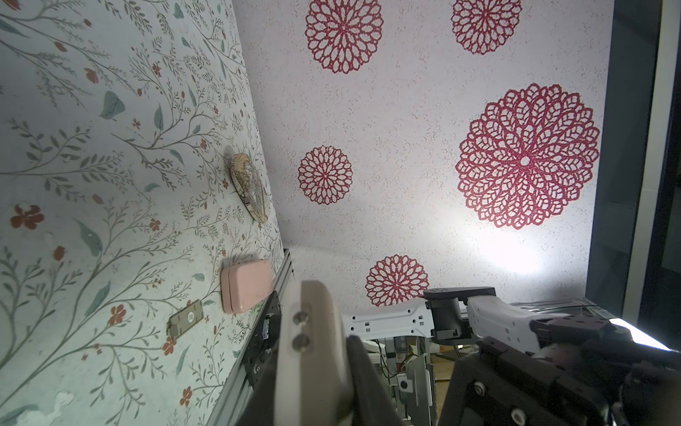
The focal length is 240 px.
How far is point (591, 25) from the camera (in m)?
0.600
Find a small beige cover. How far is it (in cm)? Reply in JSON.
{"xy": [180, 325], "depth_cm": 27.5}
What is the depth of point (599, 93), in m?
0.632
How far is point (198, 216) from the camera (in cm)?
34.1
